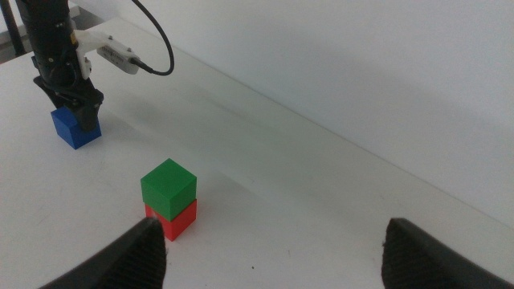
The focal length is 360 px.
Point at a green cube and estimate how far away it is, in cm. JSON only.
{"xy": [169, 184], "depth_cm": 46.2}
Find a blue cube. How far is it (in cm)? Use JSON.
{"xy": [77, 137], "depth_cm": 58.4}
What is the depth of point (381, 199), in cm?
63.9
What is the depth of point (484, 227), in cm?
63.5
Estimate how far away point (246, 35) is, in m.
0.731
